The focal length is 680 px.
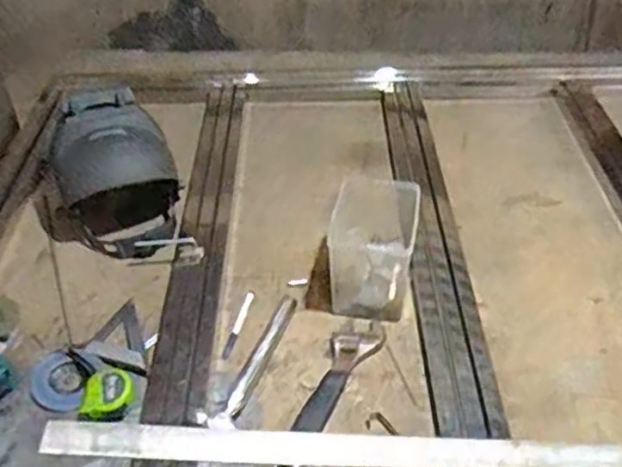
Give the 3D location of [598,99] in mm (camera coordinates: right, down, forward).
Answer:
(651, -304, 1534)

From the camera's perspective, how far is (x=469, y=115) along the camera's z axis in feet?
5.002

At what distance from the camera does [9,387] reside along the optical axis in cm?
91.1

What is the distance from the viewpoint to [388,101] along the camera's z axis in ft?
5.114

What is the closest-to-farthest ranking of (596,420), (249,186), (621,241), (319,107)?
(596,420)
(621,241)
(249,186)
(319,107)

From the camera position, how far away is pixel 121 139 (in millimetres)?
1188

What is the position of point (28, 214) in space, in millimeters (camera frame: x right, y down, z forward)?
(-511, -34, 1243)

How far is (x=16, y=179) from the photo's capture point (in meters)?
1.287

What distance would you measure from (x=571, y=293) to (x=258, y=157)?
2.181 feet

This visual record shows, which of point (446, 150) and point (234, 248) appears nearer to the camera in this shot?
point (234, 248)

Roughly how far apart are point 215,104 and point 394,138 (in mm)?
415

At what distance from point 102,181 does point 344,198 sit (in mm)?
446

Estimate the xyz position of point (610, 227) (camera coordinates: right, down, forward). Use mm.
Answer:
(535, -11, 1204)

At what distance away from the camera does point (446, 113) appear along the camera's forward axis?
1.532 m

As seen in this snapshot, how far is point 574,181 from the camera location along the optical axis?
1.320m

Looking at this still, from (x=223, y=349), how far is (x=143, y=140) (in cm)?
42.2

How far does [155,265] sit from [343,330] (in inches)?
13.39

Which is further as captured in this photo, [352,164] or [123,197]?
[352,164]

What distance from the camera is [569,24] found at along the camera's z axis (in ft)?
7.461

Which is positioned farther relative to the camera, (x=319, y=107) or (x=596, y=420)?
(x=319, y=107)

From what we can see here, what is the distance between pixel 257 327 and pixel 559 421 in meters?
0.453

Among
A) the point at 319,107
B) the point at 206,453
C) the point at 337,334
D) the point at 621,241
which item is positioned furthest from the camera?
the point at 319,107

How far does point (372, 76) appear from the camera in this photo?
160.5 cm
